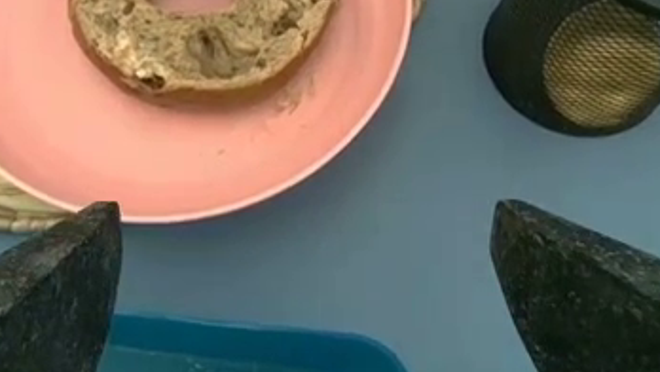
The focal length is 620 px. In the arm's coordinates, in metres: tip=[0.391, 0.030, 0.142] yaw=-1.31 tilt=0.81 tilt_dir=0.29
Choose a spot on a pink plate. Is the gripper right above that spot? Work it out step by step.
Pink plate: at (76, 139)
Spot straight below the gripper: (307, 336)
Error right in the picture ≈ -0.093 m
Error up in the picture ≈ 0.075 m
Picture right, in the arm's axes = (cos(yaw), sin(yaw)) = (cos(-1.31), sin(-1.31)) = (0.258, -0.966)
Picture up, in the arm's axes = (-sin(yaw), cos(yaw)) = (0.966, 0.258)
Move = error right × picture right + error up × picture up = -0.093 × (0.258, -0.966) + 0.075 × (0.966, 0.258) = (0.048, 0.109) m
New position = tip + move = (0.391, 0.030) + (0.048, 0.109) = (0.439, 0.139) m
Distance to move = √(0.048² + 0.109²) = 0.119 m
Lined up (within 0.02 m)? 0.119 ≥ 0.02, so no
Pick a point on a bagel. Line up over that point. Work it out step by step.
Bagel: at (219, 54)
Spot straight below the gripper: (307, 336)
Error right in the picture ≈ -0.033 m
Error up in the picture ≈ 0.102 m
Picture right, in the arm's axes = (cos(yaw), sin(yaw)) = (cos(-1.31), sin(-1.31)) = (0.258, -0.966)
Picture up, in the arm's axes = (-sin(yaw), cos(yaw)) = (0.966, 0.258)
Move = error right × picture right + error up × picture up = -0.033 × (0.258, -0.966) + 0.102 × (0.966, 0.258) = (0.090, 0.058) m
New position = tip + move = (0.391, 0.030) + (0.090, 0.058) = (0.481, 0.088) m
Distance to move = √(0.090² + 0.058²) = 0.107 m
Lined up before the move (within 0.02 m)? 0.107 ≥ 0.02, so no
